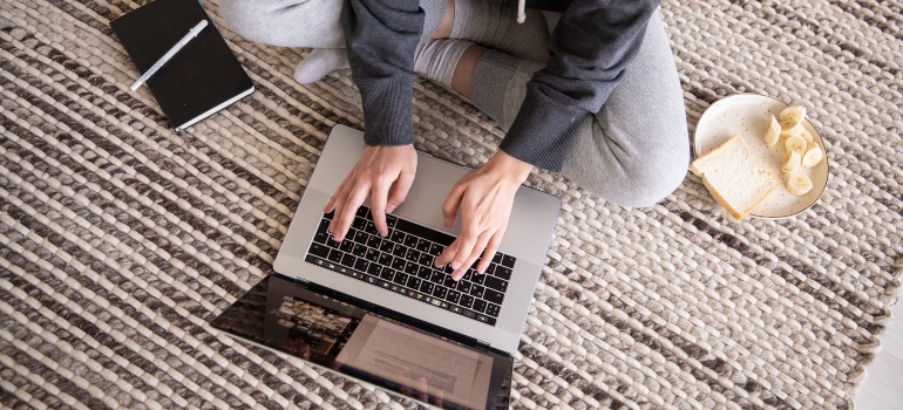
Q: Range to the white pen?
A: 43.1 inches
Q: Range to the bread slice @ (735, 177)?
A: 43.3 inches
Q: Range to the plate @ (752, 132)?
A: 44.8 inches
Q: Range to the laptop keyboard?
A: 39.7 inches
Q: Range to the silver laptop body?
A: 40.5 inches
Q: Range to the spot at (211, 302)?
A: 42.2 inches
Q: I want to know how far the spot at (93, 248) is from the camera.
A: 42.5 inches
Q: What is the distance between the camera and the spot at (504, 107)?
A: 41.8 inches
